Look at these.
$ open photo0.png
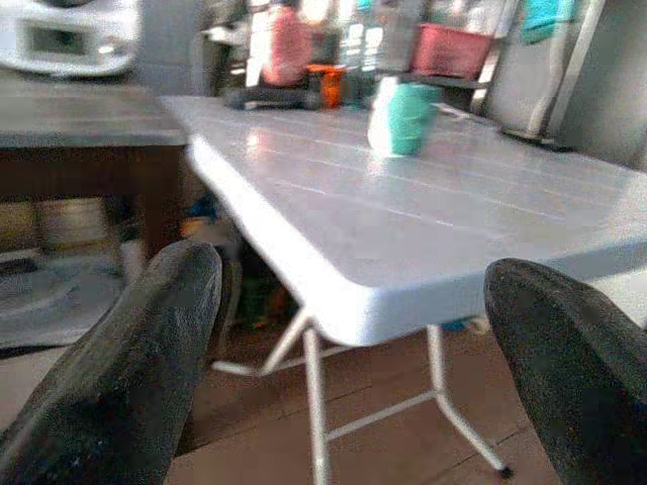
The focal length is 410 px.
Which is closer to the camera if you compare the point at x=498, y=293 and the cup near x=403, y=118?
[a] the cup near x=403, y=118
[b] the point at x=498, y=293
b
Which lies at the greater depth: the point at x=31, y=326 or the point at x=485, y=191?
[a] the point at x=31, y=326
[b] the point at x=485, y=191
a
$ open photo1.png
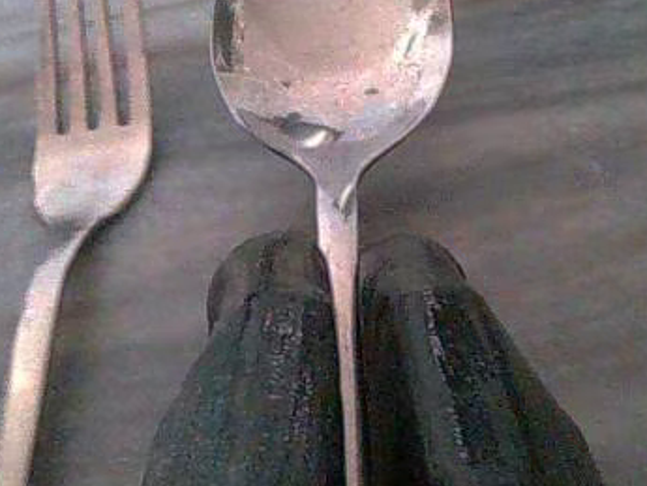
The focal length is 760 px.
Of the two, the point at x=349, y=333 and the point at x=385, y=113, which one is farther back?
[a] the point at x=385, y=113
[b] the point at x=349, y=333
a
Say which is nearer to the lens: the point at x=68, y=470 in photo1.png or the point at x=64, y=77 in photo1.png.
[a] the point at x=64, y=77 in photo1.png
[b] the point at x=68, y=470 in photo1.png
b
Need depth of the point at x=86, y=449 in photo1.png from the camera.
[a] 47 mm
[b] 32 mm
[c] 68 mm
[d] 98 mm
d
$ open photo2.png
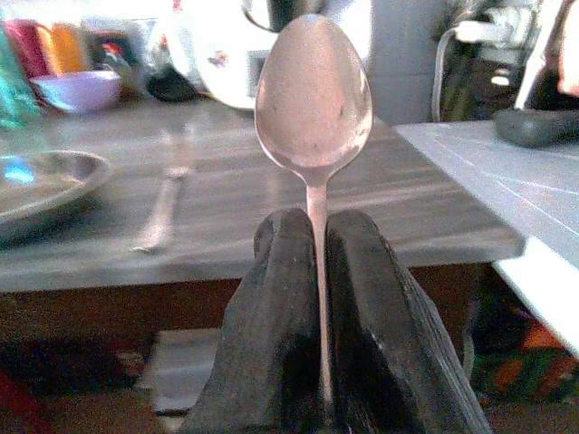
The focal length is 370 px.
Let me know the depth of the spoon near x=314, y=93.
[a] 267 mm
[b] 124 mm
b
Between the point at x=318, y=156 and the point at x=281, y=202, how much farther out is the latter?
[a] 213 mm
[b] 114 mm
a
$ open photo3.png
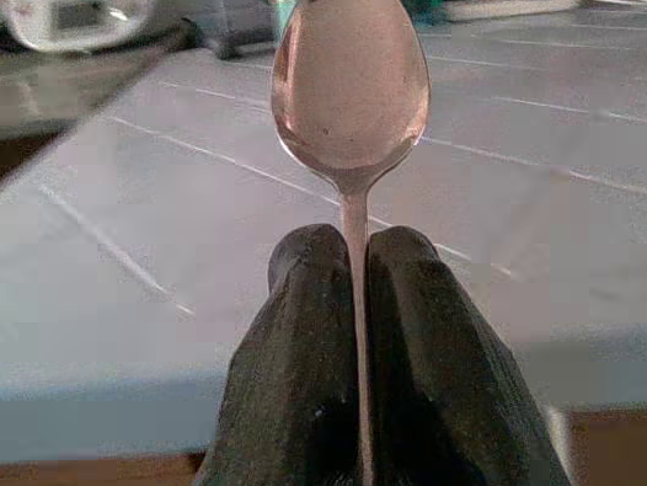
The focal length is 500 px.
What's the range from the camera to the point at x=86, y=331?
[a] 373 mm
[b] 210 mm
b
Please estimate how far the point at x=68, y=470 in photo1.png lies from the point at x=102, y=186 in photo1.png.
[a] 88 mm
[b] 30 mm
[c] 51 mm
c
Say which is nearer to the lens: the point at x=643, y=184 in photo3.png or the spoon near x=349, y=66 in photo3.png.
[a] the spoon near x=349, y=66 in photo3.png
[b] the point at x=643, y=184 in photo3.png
a
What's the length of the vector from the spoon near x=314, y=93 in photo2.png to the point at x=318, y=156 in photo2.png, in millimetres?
22 mm
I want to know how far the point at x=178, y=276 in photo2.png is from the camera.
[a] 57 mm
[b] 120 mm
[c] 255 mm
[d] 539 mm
c
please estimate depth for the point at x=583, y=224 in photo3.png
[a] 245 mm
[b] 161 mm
a
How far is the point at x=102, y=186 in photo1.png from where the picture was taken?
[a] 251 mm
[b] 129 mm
b
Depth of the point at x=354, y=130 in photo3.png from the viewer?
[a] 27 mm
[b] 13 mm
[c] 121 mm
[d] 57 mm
c
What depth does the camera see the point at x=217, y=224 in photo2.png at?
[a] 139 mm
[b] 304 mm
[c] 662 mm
b
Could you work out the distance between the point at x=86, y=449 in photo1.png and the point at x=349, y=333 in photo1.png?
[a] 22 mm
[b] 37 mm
b
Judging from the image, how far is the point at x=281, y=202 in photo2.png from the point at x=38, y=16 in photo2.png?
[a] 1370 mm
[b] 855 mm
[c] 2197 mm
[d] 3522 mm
b
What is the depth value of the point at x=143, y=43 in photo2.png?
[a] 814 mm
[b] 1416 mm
a
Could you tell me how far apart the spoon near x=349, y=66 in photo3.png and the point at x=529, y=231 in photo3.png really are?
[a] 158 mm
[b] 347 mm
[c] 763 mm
a
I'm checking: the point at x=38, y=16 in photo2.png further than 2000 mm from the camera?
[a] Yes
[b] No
b
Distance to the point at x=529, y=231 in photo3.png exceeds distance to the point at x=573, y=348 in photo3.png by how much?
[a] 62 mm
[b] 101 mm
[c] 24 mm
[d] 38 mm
a
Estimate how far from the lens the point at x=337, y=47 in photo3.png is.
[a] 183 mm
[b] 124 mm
b
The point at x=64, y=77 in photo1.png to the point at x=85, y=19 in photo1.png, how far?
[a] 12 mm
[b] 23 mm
b
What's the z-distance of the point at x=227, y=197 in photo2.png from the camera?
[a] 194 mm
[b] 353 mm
b
